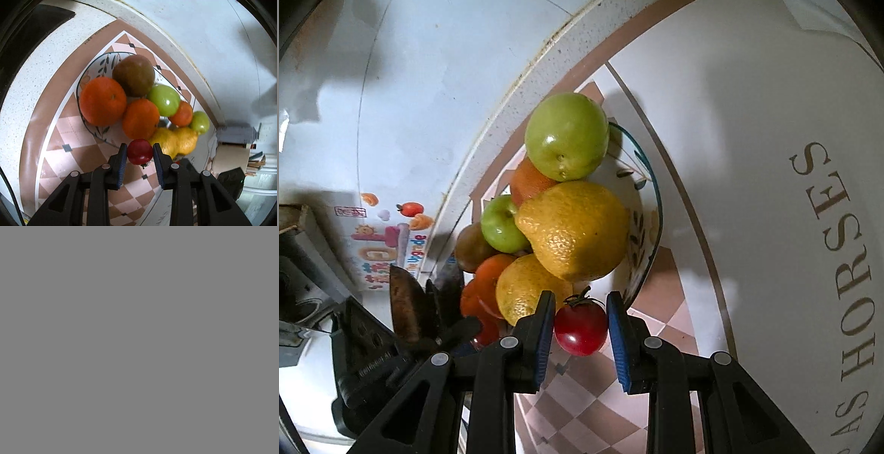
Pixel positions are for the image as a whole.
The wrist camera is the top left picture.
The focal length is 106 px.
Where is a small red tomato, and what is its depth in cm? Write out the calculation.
Pixel: (140, 151)
Opposite edges: (140, 138), (140, 165)
Size in the image = 165 - 138 = 27 px
Actual size ≈ 3.1 cm
Distance = focal length * actual size / size in the image = 106 * 3.1 / 27 = 12.2 cm
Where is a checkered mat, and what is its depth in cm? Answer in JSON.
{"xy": [73, 156], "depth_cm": 14.2}
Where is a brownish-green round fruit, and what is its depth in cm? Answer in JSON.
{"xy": [134, 75], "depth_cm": 12.9}
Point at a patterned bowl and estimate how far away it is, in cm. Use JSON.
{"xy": [97, 67], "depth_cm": 14.4}
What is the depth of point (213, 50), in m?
0.174
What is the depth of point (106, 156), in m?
0.172
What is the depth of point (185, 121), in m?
0.197
